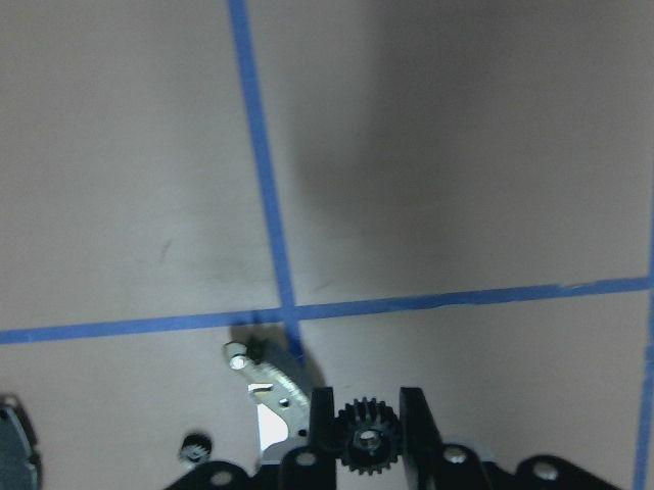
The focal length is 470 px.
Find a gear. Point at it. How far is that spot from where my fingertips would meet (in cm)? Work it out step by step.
Where the fingertips would meet: at (366, 416), depth ≈ 16.0 cm
Gear: at (369, 424), depth ≈ 14.6 cm
Ahead = object depth - fingertip depth = 14.6 - 16.0 = -1.4 cm
Right of the fingertips ≈ 0.0 cm
Down from the fingertips ≈ -0.3 cm
Total distance = √(ahead² + right² + down²) = √((-1.4)² + 0.0² + (-0.3)²) = 1.4 cm
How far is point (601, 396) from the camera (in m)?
0.33
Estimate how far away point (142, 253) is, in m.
0.30
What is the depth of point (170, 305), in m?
0.31
